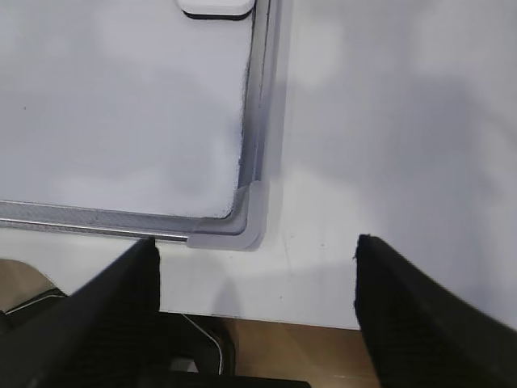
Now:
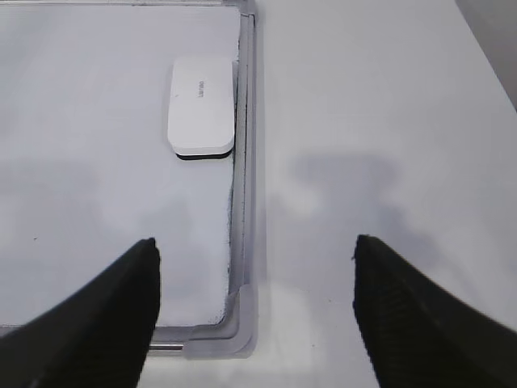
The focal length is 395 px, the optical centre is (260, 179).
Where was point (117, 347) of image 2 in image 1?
on the gripper
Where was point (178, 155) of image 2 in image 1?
[185, 13]
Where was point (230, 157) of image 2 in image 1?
[249, 19]
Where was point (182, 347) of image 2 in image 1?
[187, 239]
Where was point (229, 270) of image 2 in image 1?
[239, 161]
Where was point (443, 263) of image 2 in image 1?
[480, 171]
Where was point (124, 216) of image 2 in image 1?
[123, 87]
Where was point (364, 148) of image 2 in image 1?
[417, 18]
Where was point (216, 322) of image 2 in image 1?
[223, 215]
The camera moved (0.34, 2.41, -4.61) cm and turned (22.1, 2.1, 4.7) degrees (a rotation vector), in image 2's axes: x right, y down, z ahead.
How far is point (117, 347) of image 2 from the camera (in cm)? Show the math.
In image 1: it moves with the camera, so can't triangulate
Depth by eye ≈ 8.8 cm
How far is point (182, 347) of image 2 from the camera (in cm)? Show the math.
In image 1: (187, 239)
Lens distortion: small
Without the rotation = (187, 239) rotated by (-22.1, -2.1, -4.7) degrees = (172, 423)
Disparity in y = 423 − 347 = 76 px
Pixels from centre = 423 − 179 = 244 px
Depth = (focal length × move down − pixels from centre × move ahead) / disparity = (395 × 2.41 − 244 × (-4.61)) / 76 = (951.95 − (-1124.84)) / 76 = 2076.79 / 76 = 27.3 cm
